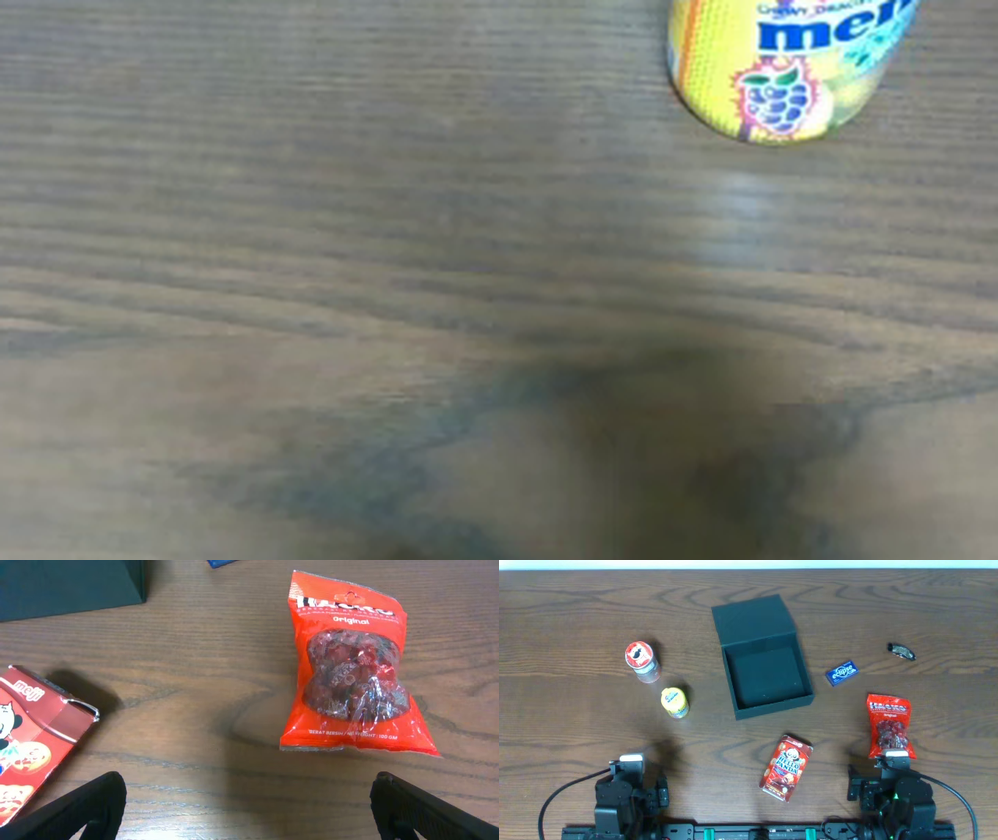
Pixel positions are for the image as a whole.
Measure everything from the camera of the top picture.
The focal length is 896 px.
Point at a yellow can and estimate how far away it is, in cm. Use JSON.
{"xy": [795, 20], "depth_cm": 19.4}
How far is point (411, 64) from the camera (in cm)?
24.9
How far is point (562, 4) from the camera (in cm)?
25.4
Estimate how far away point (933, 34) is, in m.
0.24
